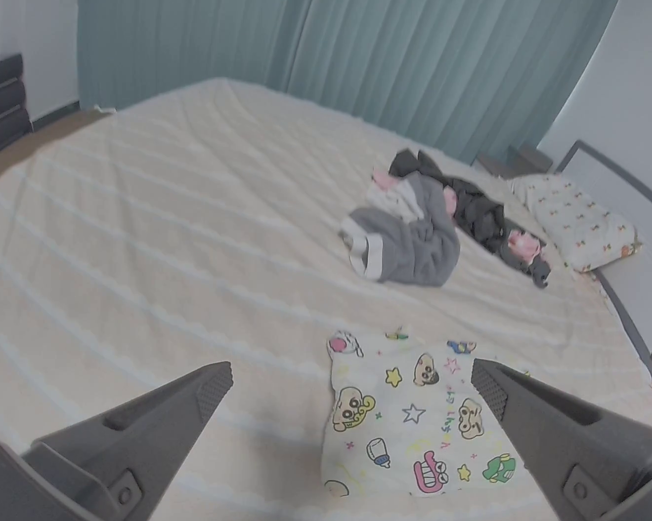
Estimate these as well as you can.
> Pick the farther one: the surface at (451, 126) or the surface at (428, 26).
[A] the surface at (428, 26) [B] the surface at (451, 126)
[B] the surface at (451, 126)
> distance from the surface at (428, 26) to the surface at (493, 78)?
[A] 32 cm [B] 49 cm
[B] 49 cm
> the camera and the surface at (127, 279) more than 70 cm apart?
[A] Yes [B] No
[B] No
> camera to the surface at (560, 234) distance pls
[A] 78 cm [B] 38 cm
[A] 78 cm
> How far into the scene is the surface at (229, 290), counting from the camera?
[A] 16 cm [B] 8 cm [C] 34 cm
[C] 34 cm
